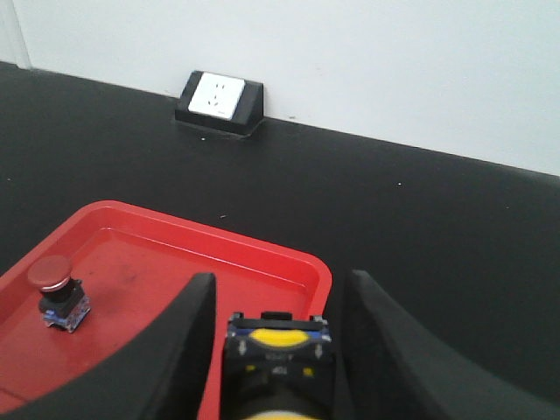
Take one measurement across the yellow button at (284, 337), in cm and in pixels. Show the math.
Real size ≈ 1.7 cm
Edges: (250, 336), (307, 339)
Size in the image = √((307 − 250)² + (339 − 336)²) = 57 px
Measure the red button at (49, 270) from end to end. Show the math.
Real size ≈ 3.5 cm
Edges: (49, 256), (49, 291)
Size in the image = 291 − 256 = 35 px
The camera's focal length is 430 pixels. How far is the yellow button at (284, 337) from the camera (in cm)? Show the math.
Distance from the camera = focal length × real size / size in the image = 430 × 1.7 / 57 = 12.8 cm
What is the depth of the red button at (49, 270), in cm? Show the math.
Distance from the camera = focal length × real size / size in the image = 430 × 3.5 / 35 = 43.0 cm
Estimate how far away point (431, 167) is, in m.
0.731
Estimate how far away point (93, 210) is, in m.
0.556
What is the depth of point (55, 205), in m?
0.609
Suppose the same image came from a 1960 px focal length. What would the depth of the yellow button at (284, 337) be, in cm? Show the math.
Distance from the camera = focal length × real size / size in the image = 1960 × 1.7 / 57 = 58.5 cm
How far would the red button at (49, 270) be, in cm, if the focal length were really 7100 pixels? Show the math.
Distance from the camera = focal length × real size / size in the image = 7100 × 3.5 / 35 = 710.0 cm
